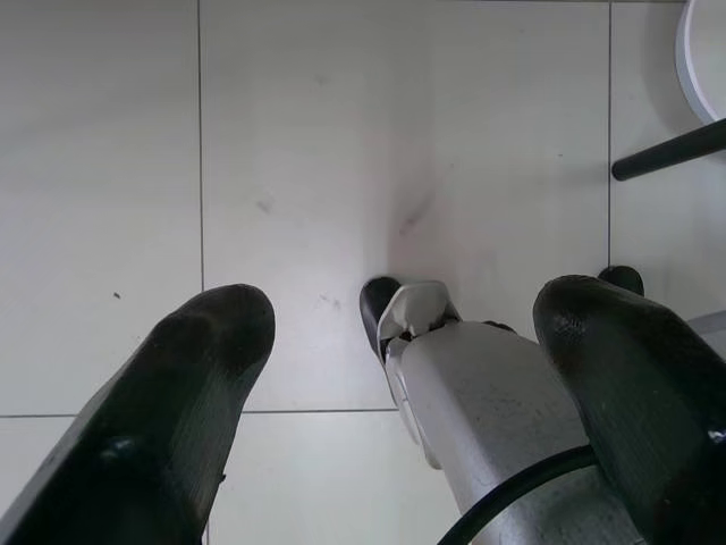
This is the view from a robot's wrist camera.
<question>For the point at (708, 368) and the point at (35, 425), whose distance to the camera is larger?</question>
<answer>the point at (35, 425)</answer>
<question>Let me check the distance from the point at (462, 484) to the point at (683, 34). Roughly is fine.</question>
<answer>707 millimeters</answer>
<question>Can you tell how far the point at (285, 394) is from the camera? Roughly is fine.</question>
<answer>662 millimeters</answer>
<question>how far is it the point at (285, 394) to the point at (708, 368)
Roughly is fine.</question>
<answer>643 millimeters</answer>
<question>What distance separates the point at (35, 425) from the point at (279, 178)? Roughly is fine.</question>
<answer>492 millimeters</answer>
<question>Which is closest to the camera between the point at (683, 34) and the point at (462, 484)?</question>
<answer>the point at (462, 484)</answer>
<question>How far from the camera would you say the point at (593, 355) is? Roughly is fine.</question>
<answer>81 millimeters</answer>
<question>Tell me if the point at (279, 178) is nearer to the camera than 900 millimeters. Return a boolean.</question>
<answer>true</answer>
